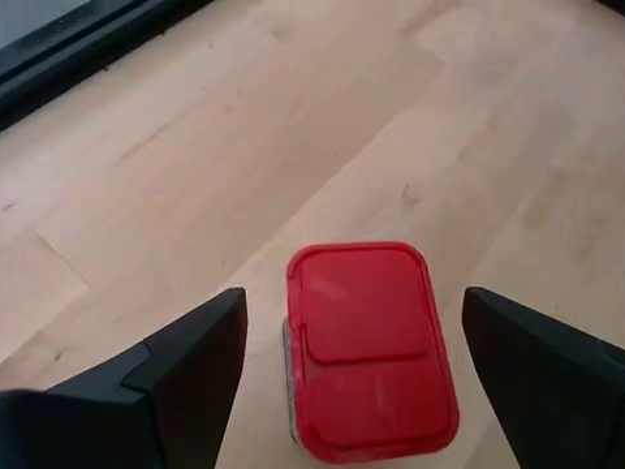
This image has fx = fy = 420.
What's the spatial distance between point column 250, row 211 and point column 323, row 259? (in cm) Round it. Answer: 11
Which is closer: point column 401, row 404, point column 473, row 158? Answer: point column 401, row 404
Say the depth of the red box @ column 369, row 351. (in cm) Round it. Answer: 12
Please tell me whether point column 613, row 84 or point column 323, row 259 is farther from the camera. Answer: point column 613, row 84
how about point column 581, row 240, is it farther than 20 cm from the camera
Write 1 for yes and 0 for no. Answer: 1
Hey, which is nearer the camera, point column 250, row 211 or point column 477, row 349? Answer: point column 477, row 349
